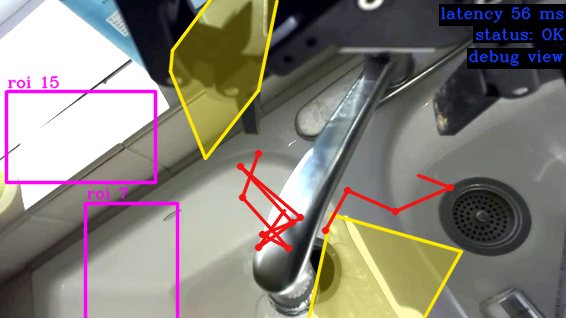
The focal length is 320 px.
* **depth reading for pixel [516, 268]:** 31.0 centimetres
